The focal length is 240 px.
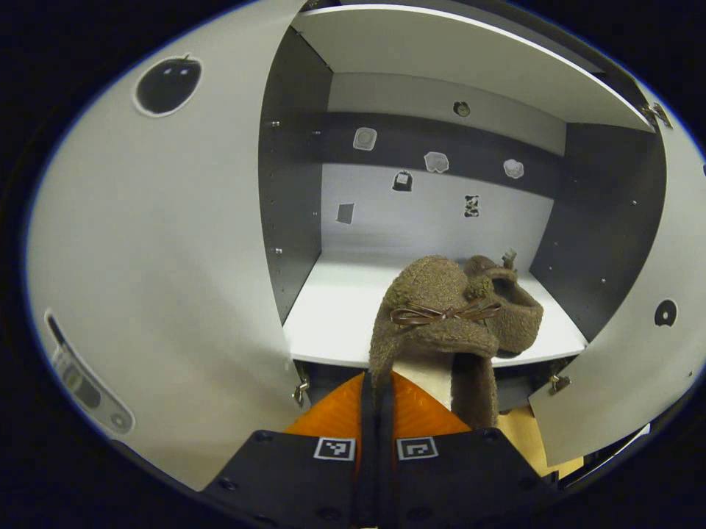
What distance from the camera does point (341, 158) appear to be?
16.51 inches

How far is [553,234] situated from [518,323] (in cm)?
34.7

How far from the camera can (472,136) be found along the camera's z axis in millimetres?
354

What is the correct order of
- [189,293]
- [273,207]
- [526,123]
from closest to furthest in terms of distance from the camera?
[189,293] → [273,207] → [526,123]

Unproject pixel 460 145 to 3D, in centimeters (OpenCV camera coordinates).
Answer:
(20.3, -26.9, 37.0)

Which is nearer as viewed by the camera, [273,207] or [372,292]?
[273,207]

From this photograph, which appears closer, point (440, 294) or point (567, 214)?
point (440, 294)

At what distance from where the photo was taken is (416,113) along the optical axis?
1.140 ft

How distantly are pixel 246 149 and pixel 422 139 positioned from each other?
0.36 metres

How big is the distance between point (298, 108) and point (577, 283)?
0.59 metres

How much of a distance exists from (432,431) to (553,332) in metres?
0.40

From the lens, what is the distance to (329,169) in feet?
1.43

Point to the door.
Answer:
(149, 257)

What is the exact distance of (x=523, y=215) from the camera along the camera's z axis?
427 millimetres

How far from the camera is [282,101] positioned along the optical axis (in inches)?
7.23

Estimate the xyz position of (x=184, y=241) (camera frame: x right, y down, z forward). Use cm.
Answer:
(-9.1, -1.4, 10.2)

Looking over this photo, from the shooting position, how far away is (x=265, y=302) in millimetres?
217

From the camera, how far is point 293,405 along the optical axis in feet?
0.97
